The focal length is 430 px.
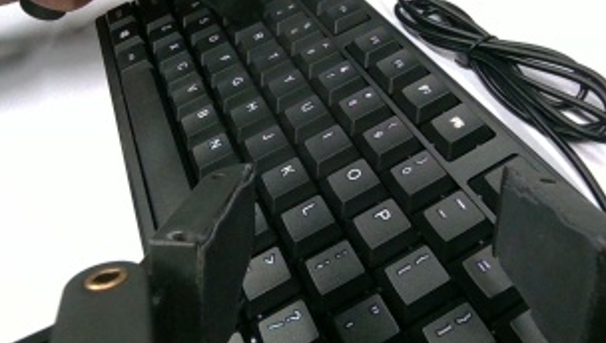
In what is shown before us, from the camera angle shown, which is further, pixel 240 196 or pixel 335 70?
pixel 335 70

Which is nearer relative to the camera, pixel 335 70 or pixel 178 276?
pixel 178 276

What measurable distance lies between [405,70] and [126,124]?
0.123 metres

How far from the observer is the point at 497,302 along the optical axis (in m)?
0.109

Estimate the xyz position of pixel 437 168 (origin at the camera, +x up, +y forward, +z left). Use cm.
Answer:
(0.1, 13.6, -4.3)

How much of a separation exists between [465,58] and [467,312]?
0.394 ft

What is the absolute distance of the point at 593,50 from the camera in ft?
0.579

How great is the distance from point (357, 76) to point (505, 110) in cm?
6.2

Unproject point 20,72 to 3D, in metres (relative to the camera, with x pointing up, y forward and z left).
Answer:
(0.060, 0.271, 0.170)

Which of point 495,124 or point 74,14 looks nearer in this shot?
point 495,124

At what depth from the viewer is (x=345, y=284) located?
0.123m

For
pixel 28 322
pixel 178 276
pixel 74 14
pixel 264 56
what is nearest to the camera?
pixel 178 276

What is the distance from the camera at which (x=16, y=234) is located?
190mm

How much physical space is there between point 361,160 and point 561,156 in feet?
0.239

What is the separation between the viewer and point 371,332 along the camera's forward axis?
11.3 centimetres

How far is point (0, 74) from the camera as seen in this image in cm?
27.4

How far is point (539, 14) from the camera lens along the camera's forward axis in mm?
198

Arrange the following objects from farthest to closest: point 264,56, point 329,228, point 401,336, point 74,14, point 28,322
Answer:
point 74,14
point 264,56
point 28,322
point 329,228
point 401,336

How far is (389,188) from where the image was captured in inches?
5.57

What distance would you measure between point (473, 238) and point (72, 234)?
155mm

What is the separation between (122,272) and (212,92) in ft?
0.451

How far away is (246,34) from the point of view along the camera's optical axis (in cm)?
20.8

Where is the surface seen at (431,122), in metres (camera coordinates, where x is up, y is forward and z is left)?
(0.017, 0.146, -0.044)
